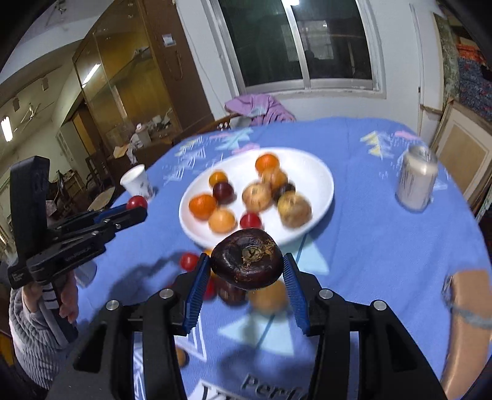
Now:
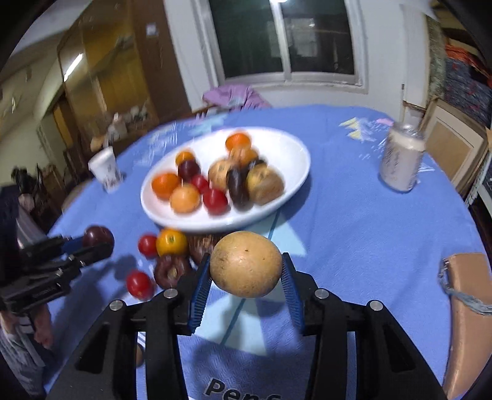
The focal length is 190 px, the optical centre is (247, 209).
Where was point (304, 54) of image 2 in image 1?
[320, 57]
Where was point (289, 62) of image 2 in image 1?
[307, 68]
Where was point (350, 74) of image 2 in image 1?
[368, 79]
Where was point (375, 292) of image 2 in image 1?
hidden
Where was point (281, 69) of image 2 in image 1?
[300, 76]
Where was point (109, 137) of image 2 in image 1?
[132, 145]
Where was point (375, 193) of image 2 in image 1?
[392, 213]
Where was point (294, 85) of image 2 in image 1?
[314, 92]
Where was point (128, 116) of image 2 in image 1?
[151, 124]
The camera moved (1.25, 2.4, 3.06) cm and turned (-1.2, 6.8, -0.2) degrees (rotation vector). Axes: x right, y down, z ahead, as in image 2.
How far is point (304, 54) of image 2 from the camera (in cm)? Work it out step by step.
Match in image 1: (320, 57)
Lens distortion: too large to triangulate
Estimated depth ~ 97.6 cm
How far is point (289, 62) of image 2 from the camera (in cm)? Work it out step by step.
Match in image 1: (307, 68)
Lens distortion: too large to triangulate
Estimated depth ~ 103.9 cm
